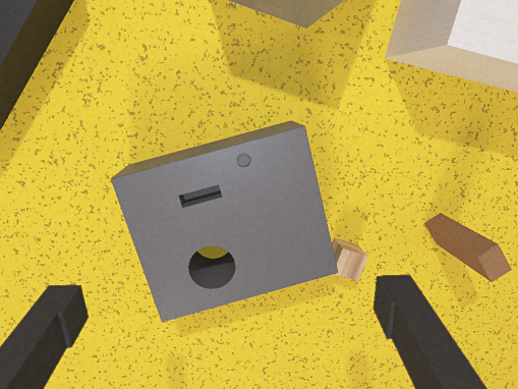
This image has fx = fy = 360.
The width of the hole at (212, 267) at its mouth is 3.0 cm.
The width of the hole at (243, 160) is 0.9 cm.
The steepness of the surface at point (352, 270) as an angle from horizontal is 0°.
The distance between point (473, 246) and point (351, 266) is 7.9 cm.
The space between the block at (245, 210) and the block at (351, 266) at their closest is 0.8 cm.
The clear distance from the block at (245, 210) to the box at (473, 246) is 8.4 cm.
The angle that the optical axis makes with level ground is 73°.
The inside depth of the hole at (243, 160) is 0.4 cm.
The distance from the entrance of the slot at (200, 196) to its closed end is 1.7 cm.
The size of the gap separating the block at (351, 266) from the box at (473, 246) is 5.5 cm.
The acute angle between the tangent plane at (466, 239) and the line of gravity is 0°.
